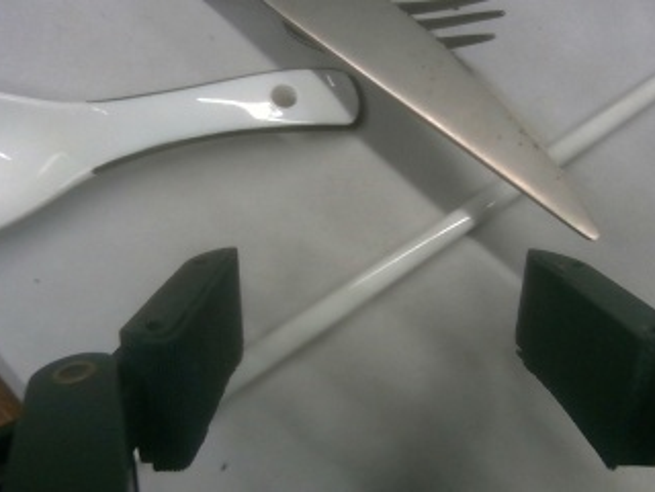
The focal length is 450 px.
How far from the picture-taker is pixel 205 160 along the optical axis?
0.12m

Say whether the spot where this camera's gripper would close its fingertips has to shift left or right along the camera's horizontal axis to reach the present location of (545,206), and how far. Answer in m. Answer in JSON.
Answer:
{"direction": "right", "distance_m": 0.033}

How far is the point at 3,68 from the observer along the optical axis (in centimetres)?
12.8

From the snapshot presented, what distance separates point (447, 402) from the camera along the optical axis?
10.9 centimetres

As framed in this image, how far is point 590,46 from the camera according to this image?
0.12 metres

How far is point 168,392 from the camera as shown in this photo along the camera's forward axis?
0.07 meters

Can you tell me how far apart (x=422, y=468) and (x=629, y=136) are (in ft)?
0.33

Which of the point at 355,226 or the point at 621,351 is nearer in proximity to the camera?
the point at 621,351

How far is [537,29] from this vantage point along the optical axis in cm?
12.1

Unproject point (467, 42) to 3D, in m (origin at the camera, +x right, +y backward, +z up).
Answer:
(0.039, -0.121, 0.056)

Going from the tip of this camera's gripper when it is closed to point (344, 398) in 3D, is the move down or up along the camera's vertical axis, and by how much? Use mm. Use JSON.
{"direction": "down", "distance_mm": 31}

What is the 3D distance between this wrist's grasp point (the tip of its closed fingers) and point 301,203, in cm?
2.6

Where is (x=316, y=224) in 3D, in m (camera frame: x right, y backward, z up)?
(-0.003, -0.117, 0.006)

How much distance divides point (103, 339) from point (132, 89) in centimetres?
6.8

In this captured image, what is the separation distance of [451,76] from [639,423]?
0.07 m

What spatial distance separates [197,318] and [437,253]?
6.5 centimetres

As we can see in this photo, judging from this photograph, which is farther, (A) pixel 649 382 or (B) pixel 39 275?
(B) pixel 39 275

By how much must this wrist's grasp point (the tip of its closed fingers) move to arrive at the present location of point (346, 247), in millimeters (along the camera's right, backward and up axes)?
(-7, -4, 6)

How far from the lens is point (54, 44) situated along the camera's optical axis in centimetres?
12.8

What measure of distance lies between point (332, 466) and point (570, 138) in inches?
4.11

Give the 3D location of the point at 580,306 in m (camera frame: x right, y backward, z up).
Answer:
(0.043, -0.074, -0.010)

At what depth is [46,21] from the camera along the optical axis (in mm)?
129

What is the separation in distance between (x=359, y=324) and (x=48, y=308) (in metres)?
0.08

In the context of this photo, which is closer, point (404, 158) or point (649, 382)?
point (649, 382)

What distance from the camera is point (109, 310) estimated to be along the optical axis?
0.384 ft
